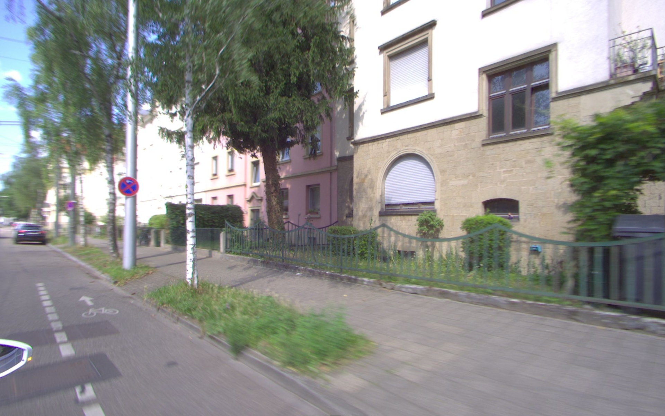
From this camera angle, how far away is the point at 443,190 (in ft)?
35.1

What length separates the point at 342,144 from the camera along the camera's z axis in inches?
667

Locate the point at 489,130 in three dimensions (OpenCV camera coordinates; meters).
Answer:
(4.56, -2.34, 9.89)

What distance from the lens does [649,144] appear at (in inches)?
189

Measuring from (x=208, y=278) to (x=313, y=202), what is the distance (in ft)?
35.9

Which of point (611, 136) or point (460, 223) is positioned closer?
point (611, 136)

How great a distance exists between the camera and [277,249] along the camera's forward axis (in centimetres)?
1316

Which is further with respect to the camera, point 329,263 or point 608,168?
point 329,263

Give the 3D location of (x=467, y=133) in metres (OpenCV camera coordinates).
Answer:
(4.03, -2.33, 10.20)

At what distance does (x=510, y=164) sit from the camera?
9262 millimetres

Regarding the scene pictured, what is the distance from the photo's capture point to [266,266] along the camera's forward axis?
35.4ft

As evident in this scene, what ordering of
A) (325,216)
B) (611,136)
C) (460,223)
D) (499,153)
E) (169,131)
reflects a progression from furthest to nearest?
(325,216) → (169,131) → (460,223) → (499,153) → (611,136)

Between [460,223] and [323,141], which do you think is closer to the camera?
[460,223]

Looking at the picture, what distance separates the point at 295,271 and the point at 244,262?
296cm

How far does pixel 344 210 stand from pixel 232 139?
753cm

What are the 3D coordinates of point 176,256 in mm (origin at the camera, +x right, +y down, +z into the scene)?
(-6481, 1688, 14102)

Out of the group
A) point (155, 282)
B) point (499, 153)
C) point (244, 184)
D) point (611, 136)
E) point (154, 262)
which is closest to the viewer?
point (611, 136)

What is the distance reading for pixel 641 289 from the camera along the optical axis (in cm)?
464

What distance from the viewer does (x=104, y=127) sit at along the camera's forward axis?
1403 cm

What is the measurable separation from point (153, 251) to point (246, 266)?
8.01 meters

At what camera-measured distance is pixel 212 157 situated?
1117 inches

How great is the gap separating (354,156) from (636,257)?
9.96m

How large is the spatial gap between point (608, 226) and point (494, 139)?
16.5ft
